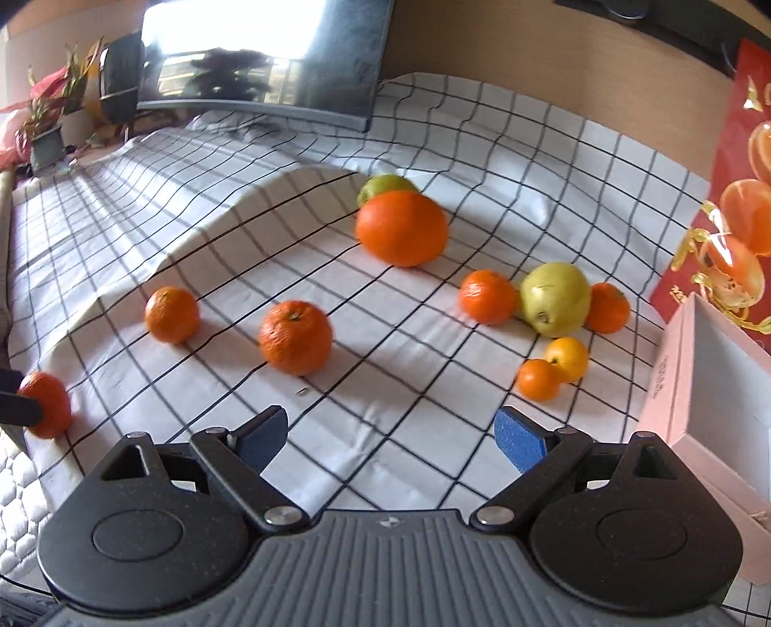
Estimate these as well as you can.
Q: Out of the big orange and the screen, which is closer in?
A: the big orange
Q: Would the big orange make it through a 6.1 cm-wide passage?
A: no
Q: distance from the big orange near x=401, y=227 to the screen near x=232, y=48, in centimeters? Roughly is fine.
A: 47 cm
